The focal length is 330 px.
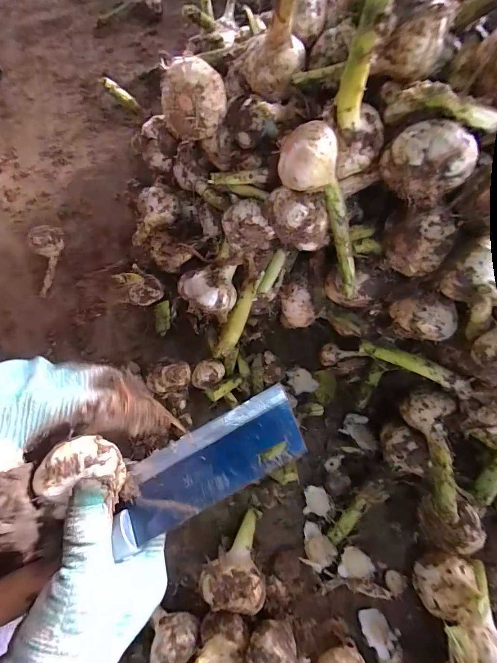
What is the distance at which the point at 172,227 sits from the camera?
0.39 meters

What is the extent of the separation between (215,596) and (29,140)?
62.7 centimetres

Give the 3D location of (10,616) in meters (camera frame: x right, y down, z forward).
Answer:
(-0.142, 0.170, 0.193)

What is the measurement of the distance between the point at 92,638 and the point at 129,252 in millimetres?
387

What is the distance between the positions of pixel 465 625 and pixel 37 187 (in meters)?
0.70

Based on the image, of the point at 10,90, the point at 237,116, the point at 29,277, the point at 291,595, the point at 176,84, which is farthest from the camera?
the point at 10,90

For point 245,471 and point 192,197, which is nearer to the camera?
point 245,471

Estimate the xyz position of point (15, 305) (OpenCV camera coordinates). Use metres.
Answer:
(-0.299, -0.034, 0.416)

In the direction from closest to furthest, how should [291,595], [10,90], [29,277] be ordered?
1. [291,595]
2. [29,277]
3. [10,90]

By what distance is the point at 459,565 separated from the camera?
31.1cm

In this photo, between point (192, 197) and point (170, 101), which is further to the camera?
point (192, 197)

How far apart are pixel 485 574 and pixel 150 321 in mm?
438

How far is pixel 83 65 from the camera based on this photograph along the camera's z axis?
1.759 feet

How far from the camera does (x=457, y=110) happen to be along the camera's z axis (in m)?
0.22

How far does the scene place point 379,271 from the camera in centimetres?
30.4

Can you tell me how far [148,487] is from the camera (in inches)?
8.71

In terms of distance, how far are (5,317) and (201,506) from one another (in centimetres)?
36.8

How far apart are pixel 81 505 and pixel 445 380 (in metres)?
0.30

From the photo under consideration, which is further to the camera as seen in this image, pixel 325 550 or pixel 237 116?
pixel 325 550

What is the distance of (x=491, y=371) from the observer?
256mm

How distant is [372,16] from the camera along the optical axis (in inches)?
6.62

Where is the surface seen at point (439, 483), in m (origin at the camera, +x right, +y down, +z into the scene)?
(0.163, 0.130, 0.288)

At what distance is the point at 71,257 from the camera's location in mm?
439
